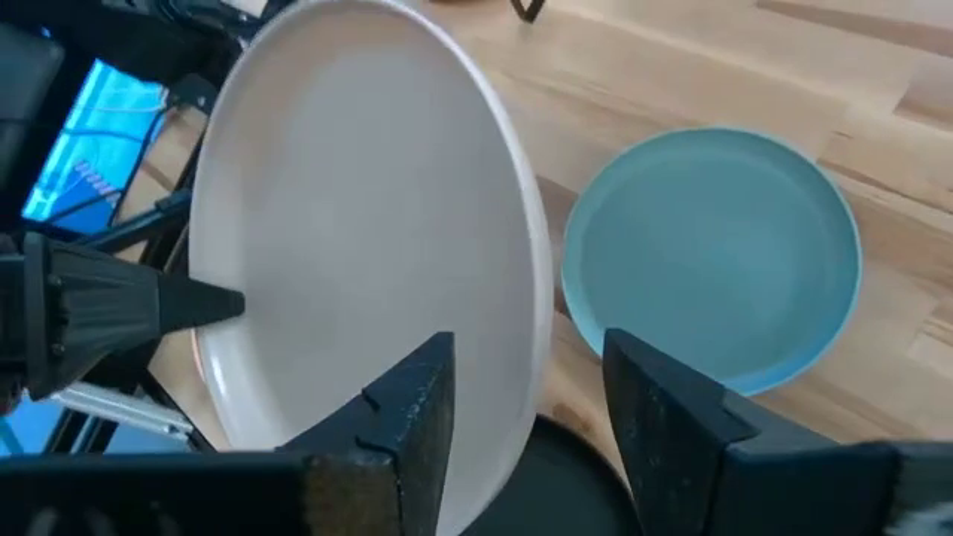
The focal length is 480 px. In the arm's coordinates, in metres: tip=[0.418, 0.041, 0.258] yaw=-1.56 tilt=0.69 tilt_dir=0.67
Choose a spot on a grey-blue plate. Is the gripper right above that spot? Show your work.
Grey-blue plate: pixel (715, 253)
Going straight down, the gripper lands at: (669, 350)
Offset right in the picture ≈ 0.035 m
Offset up in the picture ≈ 0.067 m
Picture right, in the arm's axes = (cos(yaw), sin(yaw)) = (cos(-1.56), sin(-1.56)) = (0.011, -1.000)
Picture up, in the arm's axes = (-sin(yaw), cos(yaw)) = (1.000, 0.011)
Move = offset right * picture right + offset up * picture up = 0.035 * (0.011, -1.000) + 0.067 * (1.000, 0.011) = (0.067, -0.034) m
Target = tip + move = (0.418, 0.041) + (0.067, -0.034) = (0.485, 0.007) m
Length of the move = sqrt(0.067^2 + (-0.034)^2) = 0.075 m
Lined up (within 0.02 m)? 0.075 >= 0.02, so no
